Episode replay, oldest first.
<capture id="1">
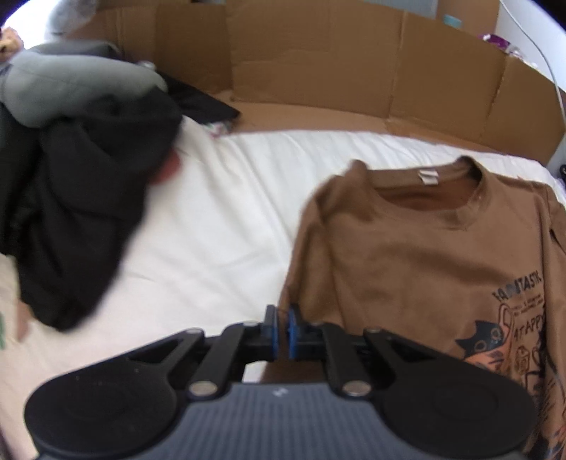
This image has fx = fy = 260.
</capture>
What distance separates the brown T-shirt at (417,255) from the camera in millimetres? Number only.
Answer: 220
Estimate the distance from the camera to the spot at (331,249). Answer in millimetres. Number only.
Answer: 217
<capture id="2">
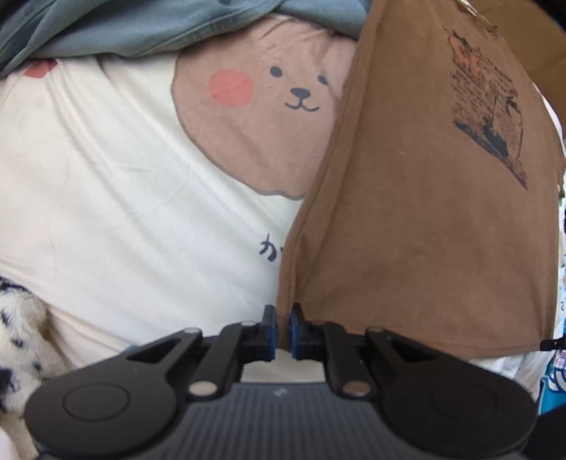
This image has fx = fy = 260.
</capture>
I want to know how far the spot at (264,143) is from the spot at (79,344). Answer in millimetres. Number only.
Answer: 203
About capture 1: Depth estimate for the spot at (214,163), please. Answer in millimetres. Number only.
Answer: 274
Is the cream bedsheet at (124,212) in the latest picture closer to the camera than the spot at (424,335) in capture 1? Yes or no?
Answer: yes
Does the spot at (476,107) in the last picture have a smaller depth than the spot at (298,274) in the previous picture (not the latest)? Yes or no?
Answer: no
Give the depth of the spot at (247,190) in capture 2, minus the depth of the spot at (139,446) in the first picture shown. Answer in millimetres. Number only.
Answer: 143
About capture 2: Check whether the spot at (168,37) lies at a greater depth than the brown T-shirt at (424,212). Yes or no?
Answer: no
